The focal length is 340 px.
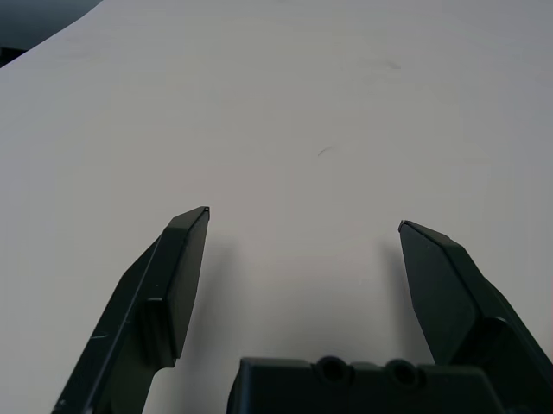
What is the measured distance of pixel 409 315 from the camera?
141 mm

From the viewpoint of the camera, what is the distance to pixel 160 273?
3.33 inches

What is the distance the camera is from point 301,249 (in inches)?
6.33

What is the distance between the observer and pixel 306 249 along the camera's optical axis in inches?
6.32

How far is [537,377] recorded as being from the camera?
69 mm

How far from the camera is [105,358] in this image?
0.211 ft

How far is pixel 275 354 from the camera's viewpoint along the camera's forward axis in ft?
0.44

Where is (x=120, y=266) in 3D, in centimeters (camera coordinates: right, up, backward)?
(-7.1, -2.7, -15.6)

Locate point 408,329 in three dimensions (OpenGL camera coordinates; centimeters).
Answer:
(5.4, -4.9, -13.8)

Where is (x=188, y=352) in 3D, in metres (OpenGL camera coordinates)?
(-0.034, -0.056, -0.133)

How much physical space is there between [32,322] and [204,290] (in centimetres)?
7.1

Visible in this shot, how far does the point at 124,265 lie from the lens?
0.16m

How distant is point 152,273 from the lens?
0.277 feet
